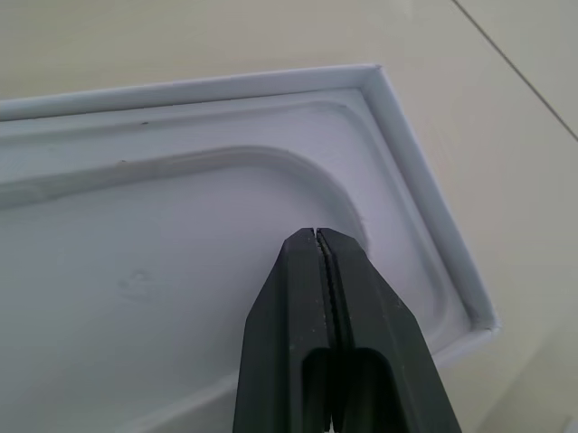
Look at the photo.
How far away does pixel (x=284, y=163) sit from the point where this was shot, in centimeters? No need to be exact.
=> The camera is 11 cm from pixel (x=284, y=163).
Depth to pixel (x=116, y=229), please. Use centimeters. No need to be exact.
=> I'd estimate 9 cm.
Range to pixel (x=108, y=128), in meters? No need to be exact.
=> Estimated at 0.09 m.
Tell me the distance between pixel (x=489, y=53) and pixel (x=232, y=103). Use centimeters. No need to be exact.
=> Close to 17 cm.
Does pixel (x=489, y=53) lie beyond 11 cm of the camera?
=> yep
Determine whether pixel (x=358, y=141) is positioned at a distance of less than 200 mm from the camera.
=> yep
